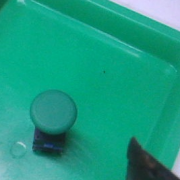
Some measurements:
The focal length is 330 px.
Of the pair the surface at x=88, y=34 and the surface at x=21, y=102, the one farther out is the surface at x=88, y=34.
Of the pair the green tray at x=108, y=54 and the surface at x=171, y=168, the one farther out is the green tray at x=108, y=54.
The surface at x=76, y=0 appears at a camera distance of 0.38 m.
